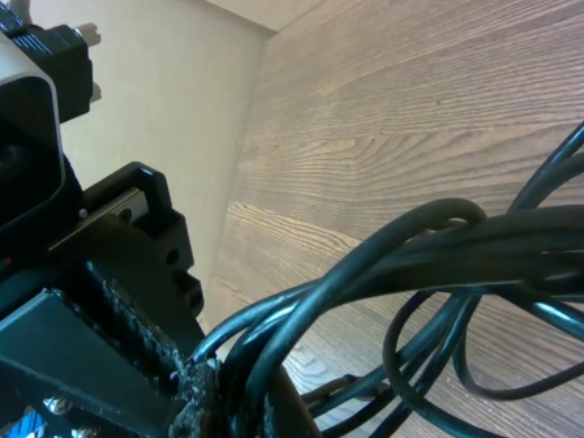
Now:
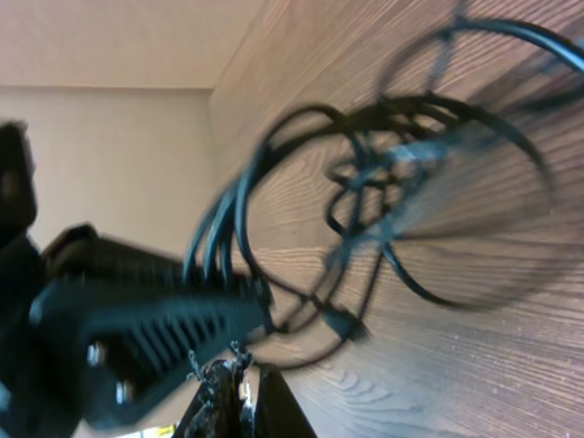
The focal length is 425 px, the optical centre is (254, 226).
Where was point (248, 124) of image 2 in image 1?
[303, 82]
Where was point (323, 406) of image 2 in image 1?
hidden
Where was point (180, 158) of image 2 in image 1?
[216, 88]
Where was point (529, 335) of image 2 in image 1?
[542, 400]
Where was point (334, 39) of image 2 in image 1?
[446, 29]
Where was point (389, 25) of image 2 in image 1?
[521, 37]
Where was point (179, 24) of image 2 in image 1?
out of view
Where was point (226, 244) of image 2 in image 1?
moved
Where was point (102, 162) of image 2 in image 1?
[138, 60]
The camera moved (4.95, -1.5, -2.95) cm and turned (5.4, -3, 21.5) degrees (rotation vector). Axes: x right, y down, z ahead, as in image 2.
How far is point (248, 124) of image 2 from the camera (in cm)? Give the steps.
Match in image 1: (303, 82)
Lens distortion: small
Corrected for the turn = (303, 82) rotated by (-5.4, 3, -21.5) degrees = (276, 112)
Parallax in x = 276 − 248 = 28 px
Pixels from centre = 276 − 254 = 22 px
Depth = (focal length × move right − pixels from centre × move ahead) / parallax = (425 × 4.95 − 22 × (-2.95)) / 28 = (2103.75 − (-64.9)) / 28 = 2168.65 / 28 = 77.5 cm
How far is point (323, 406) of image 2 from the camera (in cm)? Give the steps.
Match in image 1: hidden, so can't triangulate
Depth ≈ 62.3 cm
